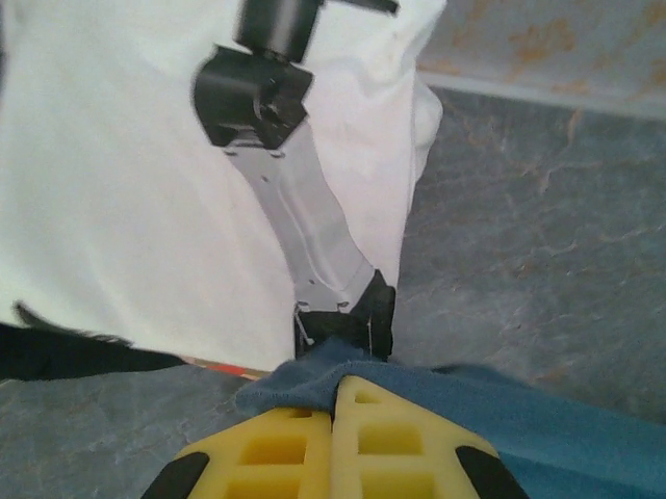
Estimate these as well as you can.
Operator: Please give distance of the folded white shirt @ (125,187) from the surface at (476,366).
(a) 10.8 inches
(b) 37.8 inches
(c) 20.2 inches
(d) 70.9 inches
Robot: (a)
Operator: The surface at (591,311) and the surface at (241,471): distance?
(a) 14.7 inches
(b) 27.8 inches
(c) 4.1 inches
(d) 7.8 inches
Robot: (a)
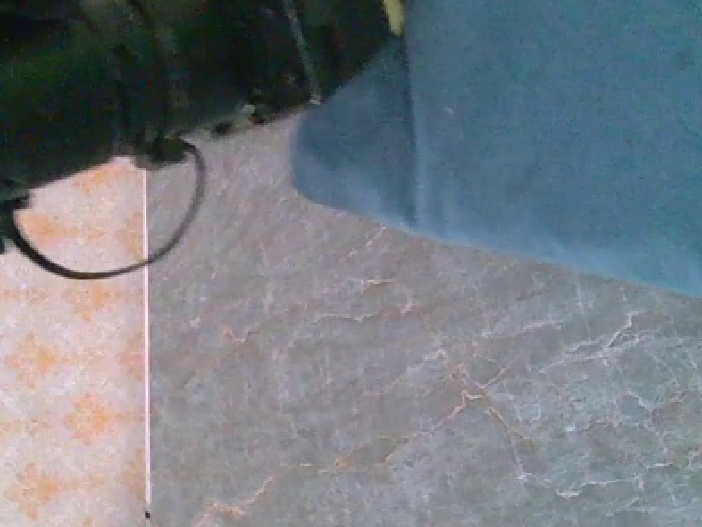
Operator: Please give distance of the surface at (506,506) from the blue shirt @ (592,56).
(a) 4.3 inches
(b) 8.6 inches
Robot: (b)
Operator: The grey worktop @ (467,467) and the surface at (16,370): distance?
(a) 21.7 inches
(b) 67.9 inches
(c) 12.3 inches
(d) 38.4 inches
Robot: (a)
